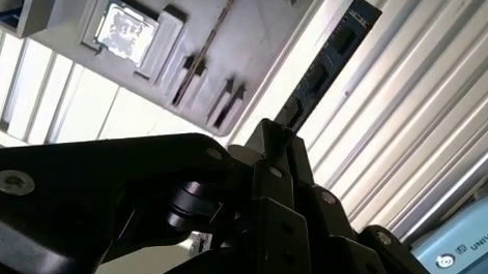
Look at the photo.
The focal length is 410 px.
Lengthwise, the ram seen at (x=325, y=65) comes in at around 52 millimetres.
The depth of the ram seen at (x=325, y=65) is 146 millimetres.
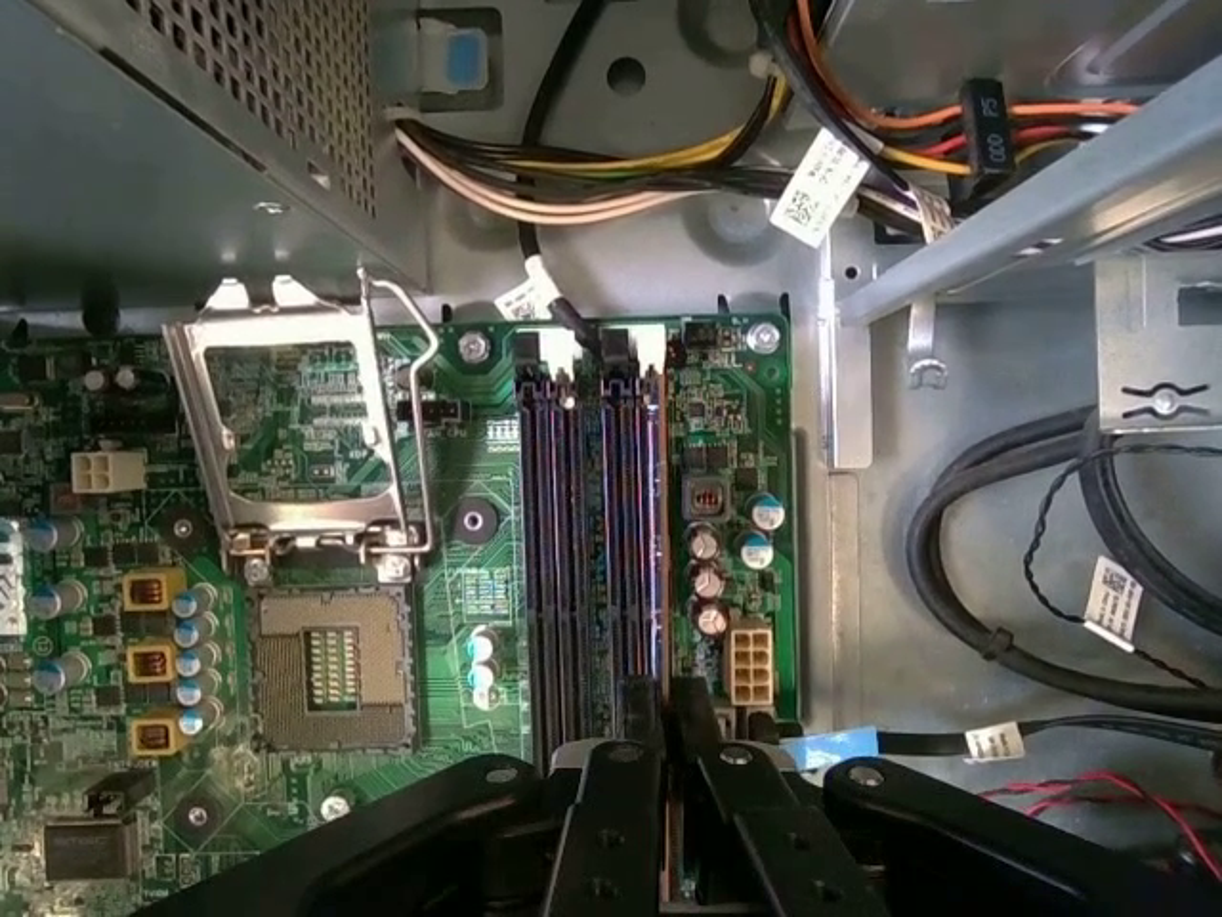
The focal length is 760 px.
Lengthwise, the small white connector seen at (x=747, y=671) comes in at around 21 millimetres.
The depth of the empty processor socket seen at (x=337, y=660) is 191 millimetres.
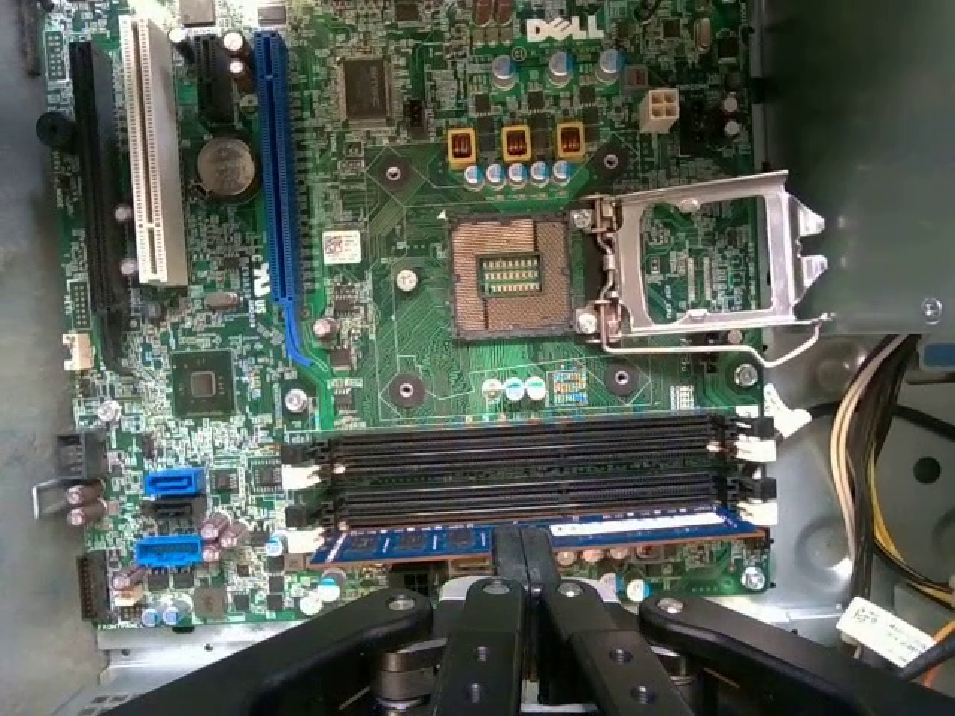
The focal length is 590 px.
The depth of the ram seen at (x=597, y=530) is 181 millimetres.
